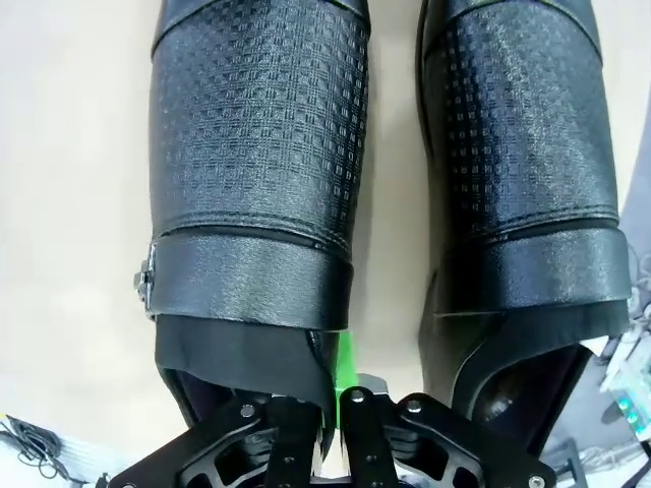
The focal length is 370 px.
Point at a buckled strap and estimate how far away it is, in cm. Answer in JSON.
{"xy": [240, 279], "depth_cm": 9.2}
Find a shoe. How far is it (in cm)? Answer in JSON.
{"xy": [532, 282], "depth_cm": 9.4}
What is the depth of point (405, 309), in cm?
20.7
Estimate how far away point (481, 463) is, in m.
0.073
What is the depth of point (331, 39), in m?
0.100
